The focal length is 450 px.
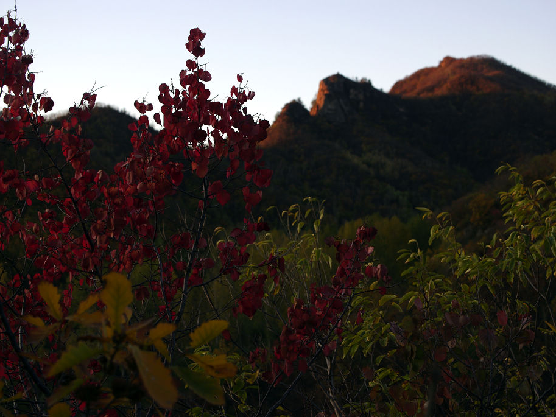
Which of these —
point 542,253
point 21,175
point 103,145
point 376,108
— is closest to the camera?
point 21,175

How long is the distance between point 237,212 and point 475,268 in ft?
72.6

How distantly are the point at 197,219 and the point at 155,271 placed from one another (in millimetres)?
540

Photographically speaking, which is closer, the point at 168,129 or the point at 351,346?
the point at 168,129

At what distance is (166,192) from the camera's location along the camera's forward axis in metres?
1.70

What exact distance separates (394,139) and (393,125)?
12.3 ft

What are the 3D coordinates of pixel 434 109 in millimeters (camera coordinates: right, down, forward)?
(17646, -11128, 51036)

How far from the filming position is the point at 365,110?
50833mm

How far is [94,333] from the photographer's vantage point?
0.88 metres

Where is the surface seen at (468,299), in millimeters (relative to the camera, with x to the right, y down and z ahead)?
(1189, 566, 2825)

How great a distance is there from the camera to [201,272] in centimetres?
204

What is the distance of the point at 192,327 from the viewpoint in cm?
178

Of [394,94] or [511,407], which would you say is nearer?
[511,407]

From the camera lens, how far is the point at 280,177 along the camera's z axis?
3263 centimetres

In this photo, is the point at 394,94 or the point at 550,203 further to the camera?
the point at 394,94

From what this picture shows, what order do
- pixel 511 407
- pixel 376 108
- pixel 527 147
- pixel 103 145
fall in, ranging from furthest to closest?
pixel 376 108 > pixel 527 147 > pixel 103 145 > pixel 511 407

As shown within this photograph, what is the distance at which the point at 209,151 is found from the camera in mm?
1743

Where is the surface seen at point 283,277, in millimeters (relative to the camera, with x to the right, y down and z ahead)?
(40, 500, 3287)

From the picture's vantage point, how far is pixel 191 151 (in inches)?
71.5

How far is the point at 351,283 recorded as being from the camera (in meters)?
2.21

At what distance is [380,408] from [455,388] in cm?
42

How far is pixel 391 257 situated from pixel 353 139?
29.5m

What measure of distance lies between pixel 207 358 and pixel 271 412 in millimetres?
1410
